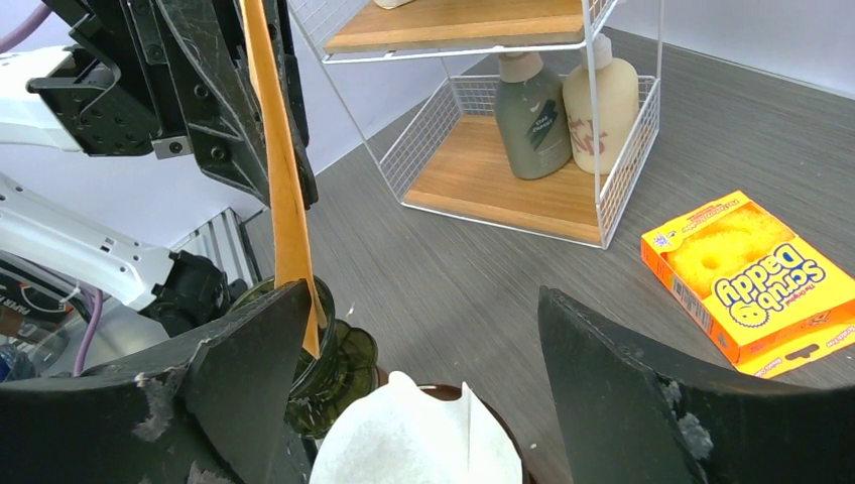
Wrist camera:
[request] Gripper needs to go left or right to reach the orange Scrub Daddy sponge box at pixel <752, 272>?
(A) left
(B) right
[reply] B
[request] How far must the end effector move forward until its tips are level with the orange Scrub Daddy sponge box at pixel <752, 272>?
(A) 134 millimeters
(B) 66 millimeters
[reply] A
